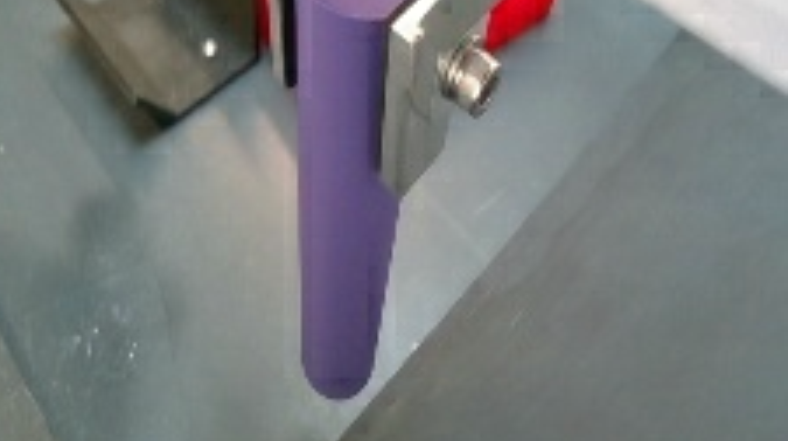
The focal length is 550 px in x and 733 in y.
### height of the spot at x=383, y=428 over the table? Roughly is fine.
3 cm.

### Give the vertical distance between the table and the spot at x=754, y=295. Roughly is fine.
12 cm.

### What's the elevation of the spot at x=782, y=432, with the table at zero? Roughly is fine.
14 cm.

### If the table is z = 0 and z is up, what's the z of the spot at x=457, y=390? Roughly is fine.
4 cm.

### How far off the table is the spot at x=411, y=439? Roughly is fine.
4 cm.

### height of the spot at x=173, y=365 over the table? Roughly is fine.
0 cm.

